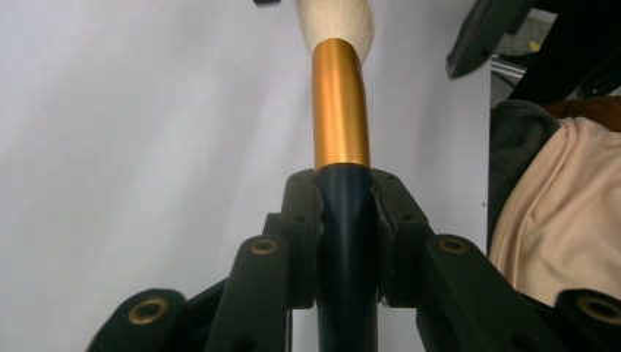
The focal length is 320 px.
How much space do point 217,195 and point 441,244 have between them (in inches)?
5.16

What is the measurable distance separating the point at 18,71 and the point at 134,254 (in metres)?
0.137

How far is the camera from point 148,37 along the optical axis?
211 mm

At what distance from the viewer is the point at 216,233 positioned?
16.4 centimetres

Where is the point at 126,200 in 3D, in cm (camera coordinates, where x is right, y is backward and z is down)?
(-9.6, -16.4, 1.3)

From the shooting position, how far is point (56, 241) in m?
0.151

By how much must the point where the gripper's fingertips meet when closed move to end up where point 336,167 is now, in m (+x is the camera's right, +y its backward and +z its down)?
(-0.003, 0.031, -0.010)

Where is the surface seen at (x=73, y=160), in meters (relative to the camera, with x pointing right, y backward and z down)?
(-0.127, -0.169, -0.008)

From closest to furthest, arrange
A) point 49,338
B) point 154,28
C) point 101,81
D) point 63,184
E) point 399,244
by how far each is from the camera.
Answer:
point 399,244, point 49,338, point 63,184, point 101,81, point 154,28

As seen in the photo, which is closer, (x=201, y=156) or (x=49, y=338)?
(x=49, y=338)

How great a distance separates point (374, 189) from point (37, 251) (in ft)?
0.531

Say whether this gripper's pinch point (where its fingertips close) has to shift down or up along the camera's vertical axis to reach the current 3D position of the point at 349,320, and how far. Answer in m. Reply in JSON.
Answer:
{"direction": "down", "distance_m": 0.027}

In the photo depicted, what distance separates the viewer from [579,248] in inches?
8.25

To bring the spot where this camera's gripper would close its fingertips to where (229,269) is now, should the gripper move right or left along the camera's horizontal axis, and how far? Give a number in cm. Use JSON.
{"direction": "left", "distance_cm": 5.0}

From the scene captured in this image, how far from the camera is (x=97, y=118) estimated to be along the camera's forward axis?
0.595ft

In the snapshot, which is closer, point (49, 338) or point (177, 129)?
point (49, 338)

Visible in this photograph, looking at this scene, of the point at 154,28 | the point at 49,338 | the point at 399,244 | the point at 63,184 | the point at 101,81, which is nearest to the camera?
the point at 399,244

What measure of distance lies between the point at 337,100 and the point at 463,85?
0.612 feet

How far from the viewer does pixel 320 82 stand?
0.305 ft

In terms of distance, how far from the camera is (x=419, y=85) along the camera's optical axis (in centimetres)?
22.8

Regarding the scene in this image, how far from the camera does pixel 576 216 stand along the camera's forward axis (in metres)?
0.222

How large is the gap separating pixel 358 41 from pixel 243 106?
11.6 centimetres

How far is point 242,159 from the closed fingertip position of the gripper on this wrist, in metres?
0.088

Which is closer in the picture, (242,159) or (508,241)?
(242,159)

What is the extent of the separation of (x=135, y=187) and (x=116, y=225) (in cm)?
2.2

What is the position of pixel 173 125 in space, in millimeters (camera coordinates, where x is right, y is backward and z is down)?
(-81, -186, -30)

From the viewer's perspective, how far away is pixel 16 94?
0.592ft
